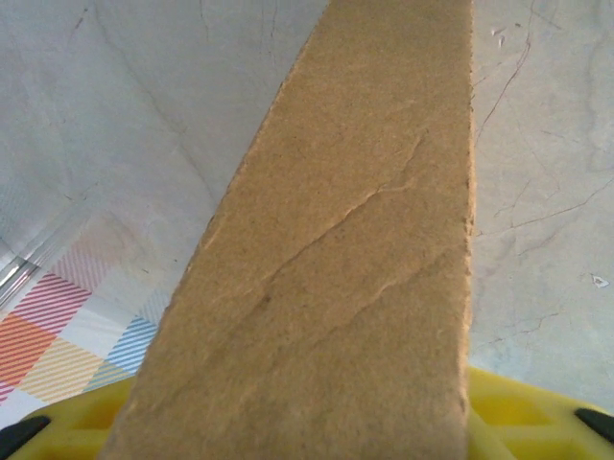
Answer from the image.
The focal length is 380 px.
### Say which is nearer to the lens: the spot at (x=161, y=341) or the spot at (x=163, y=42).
spot at (x=161, y=341)

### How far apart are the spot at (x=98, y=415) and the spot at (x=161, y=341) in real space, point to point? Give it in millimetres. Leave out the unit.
22

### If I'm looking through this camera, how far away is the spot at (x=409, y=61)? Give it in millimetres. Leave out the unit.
87

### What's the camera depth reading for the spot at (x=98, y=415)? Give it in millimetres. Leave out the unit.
67

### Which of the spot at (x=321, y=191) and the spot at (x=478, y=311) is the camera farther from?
spot at (x=478, y=311)

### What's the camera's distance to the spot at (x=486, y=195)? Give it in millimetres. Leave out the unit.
168

